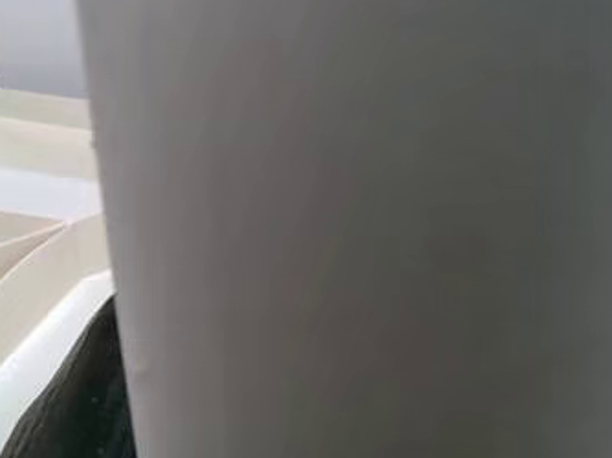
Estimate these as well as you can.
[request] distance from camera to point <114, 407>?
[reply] 7 cm.
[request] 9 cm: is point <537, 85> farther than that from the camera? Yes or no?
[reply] No.
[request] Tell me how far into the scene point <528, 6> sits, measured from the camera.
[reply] 4 cm.
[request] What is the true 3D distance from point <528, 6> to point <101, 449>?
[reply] 5 cm.
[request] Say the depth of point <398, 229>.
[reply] 5 cm.
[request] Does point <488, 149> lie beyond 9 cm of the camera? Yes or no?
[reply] No.
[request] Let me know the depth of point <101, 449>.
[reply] 6 cm.
